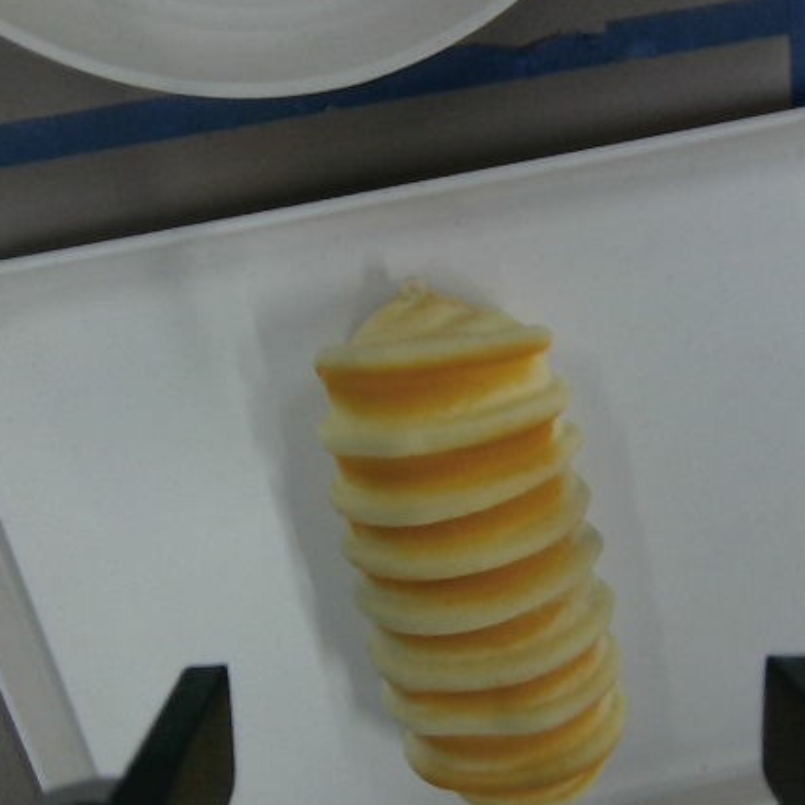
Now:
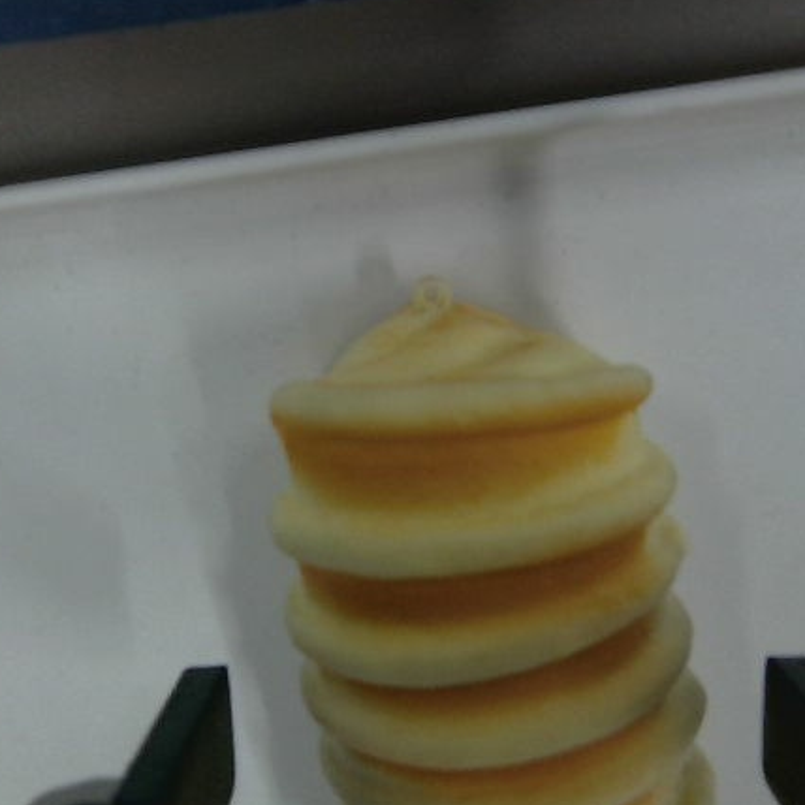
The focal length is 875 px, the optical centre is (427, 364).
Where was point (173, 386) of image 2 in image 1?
[246, 357]
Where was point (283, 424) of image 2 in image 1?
[324, 371]
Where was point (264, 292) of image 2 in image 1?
[303, 293]
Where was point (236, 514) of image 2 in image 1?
[288, 442]
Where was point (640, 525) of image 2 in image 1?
[548, 420]
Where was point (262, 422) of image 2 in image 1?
[308, 374]
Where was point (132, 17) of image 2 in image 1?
[217, 125]
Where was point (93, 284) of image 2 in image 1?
[193, 293]
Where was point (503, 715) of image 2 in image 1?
[469, 541]
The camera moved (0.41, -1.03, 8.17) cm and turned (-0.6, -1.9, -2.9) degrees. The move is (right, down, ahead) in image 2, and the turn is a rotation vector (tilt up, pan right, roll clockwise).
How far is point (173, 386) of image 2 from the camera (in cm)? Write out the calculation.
In image 1: (246, 357)
Lens distortion: small
Corrected for the turn = (246, 357) rotated by (0.6, 1.9, 2.9) degrees = (277, 340)
Parallax in x = 277 - 173 = 104 px
Pixels from centre = 277 - 427 = -150 px
Depth = (focal length × move right - pixels from centre × move ahead) / parallax = (875 × 0.41 - (-150) × 8.17) / 104 = (358.75 - (-1225.5)) / 104 = 1584.25 / 104 = 15.2 cm
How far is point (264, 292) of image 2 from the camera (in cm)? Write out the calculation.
In image 1: (303, 293)
Lens distortion: small
Corrected for the turn = (303, 293) rotated by (0.6, 1.9, 2.9) degrees = (336, 279)
Parallax in x = 336 - 264 = 72 px
Pixels from centre = 336 - 427 = -91 px
Depth = (focal length × move right - pixels from centre × move ahead) / parallax = (875 × 0.41 - (-91) × 8.17) / 72 = (358.75 - (-743.47)) / 72 = 1102.22 / 72 = 15.3 cm
